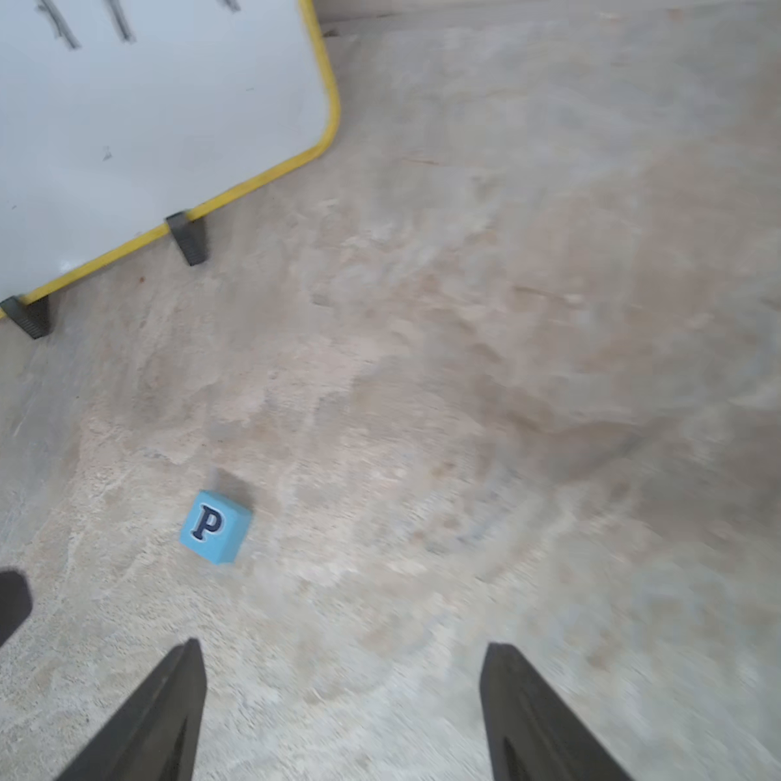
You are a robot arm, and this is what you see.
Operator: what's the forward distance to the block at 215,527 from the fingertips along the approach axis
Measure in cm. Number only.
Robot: 12.8
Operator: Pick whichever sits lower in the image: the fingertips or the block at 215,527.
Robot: the fingertips
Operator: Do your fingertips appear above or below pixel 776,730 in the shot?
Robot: above
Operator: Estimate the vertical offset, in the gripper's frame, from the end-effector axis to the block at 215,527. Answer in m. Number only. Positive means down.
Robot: 0.073
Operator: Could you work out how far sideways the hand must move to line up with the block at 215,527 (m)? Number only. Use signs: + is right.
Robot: -0.071
